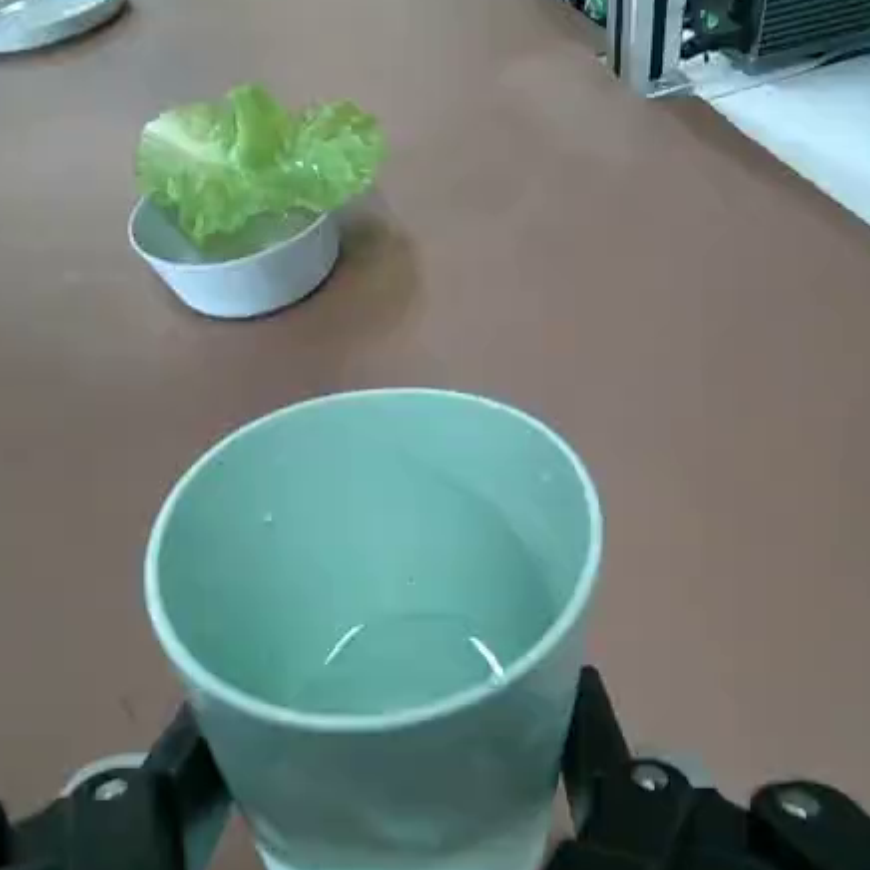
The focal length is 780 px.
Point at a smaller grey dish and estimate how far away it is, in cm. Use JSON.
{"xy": [232, 270], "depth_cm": 39.3}
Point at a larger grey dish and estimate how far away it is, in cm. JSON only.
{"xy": [36, 6], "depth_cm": 81.5}
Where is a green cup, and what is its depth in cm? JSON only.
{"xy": [376, 625], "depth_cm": 16.3}
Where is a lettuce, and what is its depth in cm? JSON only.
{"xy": [258, 158], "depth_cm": 43.9}
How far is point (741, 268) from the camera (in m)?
0.412
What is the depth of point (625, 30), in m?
0.529
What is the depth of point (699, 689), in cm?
26.6
